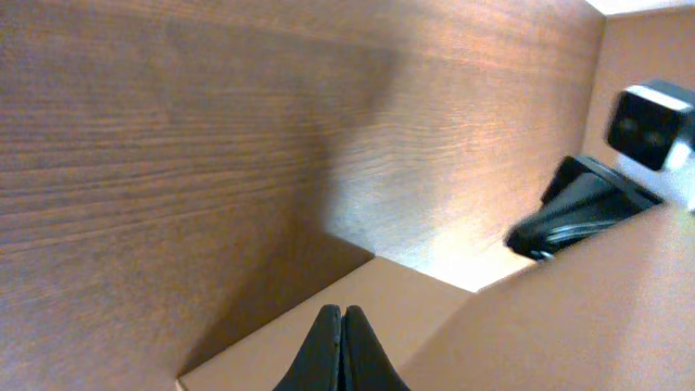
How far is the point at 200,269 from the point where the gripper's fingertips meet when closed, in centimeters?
15.0

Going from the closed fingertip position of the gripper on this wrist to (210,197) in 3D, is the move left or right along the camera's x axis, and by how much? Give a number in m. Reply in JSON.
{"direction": "left", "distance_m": 0.082}

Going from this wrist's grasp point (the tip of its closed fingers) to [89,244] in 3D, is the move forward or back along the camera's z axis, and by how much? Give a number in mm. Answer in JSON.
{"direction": "forward", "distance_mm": 76}

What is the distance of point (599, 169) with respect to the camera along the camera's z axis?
250 mm

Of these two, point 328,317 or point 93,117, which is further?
point 93,117

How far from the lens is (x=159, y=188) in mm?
189

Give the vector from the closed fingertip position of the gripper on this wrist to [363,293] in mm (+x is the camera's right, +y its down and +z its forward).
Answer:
(13, 46, 192)

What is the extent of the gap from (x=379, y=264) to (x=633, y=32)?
89.4cm

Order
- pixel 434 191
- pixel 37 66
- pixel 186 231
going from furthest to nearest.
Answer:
pixel 434 191, pixel 186 231, pixel 37 66

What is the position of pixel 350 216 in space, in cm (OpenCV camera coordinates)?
(0.1, 1.7, 30.2)

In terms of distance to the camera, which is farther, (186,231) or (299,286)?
(299,286)

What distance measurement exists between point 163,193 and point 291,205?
8.8cm

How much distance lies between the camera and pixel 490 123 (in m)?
0.464

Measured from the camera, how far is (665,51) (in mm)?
774

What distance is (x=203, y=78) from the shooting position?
0.195 meters

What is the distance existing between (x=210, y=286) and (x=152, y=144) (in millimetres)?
93

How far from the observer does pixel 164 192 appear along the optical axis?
192 mm

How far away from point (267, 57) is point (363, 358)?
20.3 centimetres

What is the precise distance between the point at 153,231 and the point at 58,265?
0.043 m

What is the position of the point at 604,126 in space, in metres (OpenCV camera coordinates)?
(0.623, -0.170, 0.851)

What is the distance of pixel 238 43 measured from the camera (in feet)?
0.674

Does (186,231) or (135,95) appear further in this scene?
(186,231)

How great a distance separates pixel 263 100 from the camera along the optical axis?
0.224 meters

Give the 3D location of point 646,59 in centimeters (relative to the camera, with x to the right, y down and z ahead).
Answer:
(67.6, -31.2, 79.2)

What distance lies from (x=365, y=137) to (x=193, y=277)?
0.553 ft

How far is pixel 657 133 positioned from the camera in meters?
0.206

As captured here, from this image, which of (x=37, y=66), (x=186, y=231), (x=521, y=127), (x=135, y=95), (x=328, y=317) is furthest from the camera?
(x=521, y=127)
